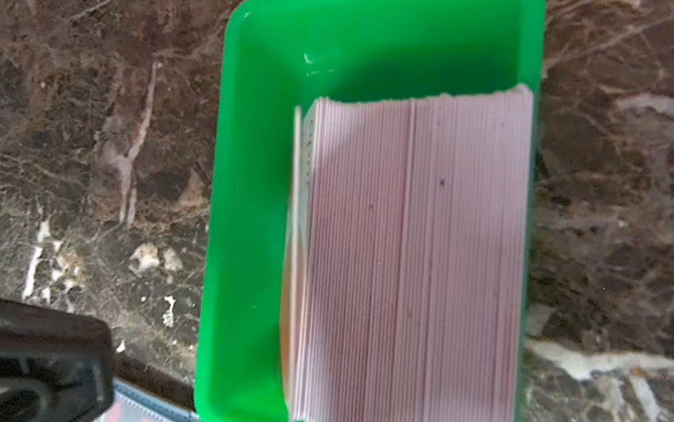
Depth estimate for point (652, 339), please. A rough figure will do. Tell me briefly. Looking through the camera, point (652, 339) is about 16 cm away.
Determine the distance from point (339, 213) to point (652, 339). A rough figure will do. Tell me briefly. Taking depth into account, point (339, 213) and point (652, 339) are 10 cm apart.
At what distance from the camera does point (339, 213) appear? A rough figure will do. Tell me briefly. The camera sees point (339, 213) at a depth of 15 cm.
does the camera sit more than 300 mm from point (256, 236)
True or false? false
